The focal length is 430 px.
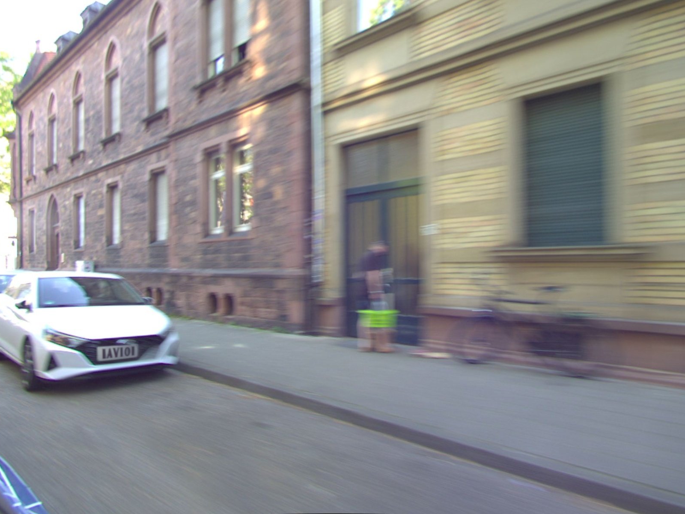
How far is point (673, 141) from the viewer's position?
4.55m

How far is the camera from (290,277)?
313 inches

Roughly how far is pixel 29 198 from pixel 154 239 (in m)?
12.7

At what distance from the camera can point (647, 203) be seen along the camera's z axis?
4725mm

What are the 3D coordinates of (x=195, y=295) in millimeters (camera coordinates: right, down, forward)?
(-3531, 898, 10158)

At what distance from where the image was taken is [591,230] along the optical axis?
517 centimetres

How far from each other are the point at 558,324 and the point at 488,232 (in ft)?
5.15

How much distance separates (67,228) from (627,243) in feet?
62.0

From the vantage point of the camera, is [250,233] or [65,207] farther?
[65,207]

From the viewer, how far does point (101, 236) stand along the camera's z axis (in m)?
14.9

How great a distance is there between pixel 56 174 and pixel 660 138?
67.6 ft

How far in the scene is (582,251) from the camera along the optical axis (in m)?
5.03

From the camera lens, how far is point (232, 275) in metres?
9.24

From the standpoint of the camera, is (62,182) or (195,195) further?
(62,182)

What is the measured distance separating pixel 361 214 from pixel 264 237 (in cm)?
200

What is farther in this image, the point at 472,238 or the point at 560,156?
the point at 472,238

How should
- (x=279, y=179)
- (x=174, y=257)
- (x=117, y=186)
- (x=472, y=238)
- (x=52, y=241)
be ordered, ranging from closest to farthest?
(x=472, y=238) → (x=279, y=179) → (x=174, y=257) → (x=117, y=186) → (x=52, y=241)

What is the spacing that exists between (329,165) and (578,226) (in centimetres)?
419

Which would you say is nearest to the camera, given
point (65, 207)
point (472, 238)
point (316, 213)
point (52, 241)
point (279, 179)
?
point (472, 238)

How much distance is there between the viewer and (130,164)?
43.4 ft

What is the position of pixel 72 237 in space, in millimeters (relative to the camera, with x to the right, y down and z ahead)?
(-10670, -759, 16691)

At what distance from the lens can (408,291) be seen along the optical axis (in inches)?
273

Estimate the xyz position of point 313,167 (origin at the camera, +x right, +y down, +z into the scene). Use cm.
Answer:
(-56, -164, 806)
